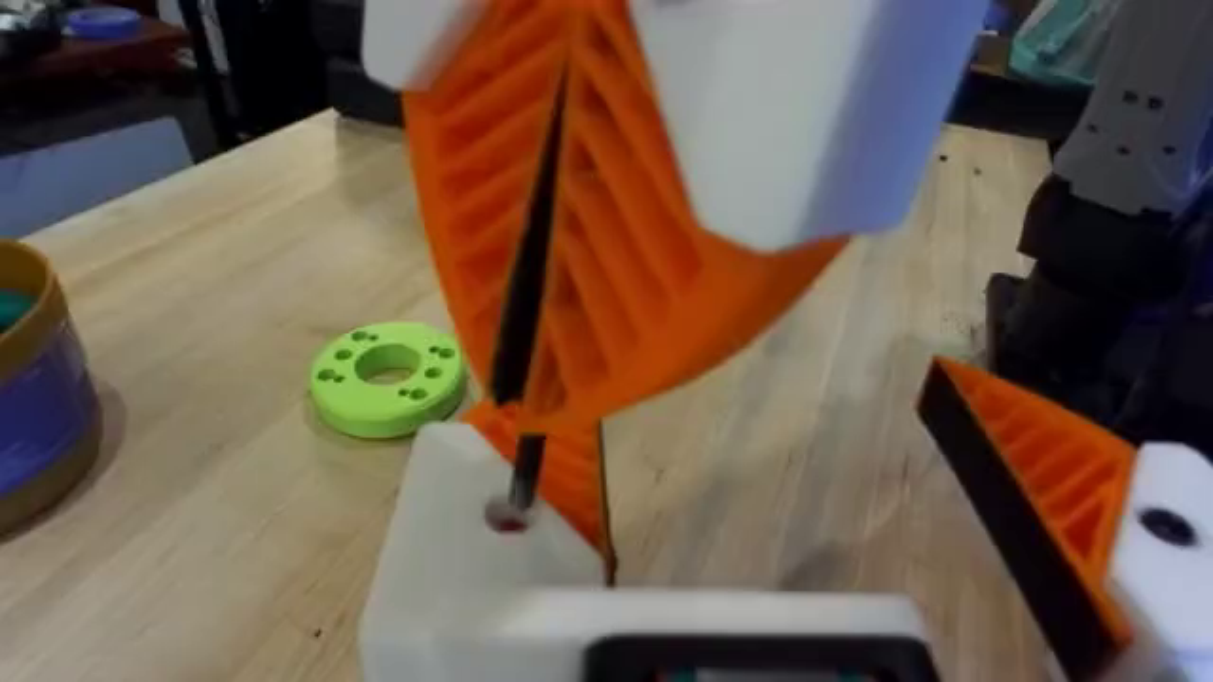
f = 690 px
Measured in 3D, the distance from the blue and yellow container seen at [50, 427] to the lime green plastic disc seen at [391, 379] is 164 mm.
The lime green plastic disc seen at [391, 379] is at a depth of 422 mm.
